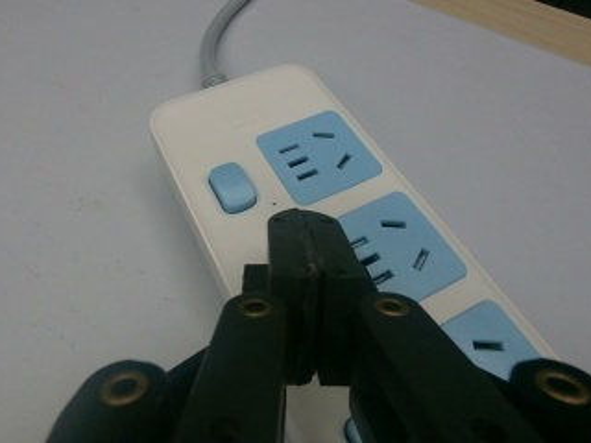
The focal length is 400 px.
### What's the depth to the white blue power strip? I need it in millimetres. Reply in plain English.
It's 139 millimetres away.

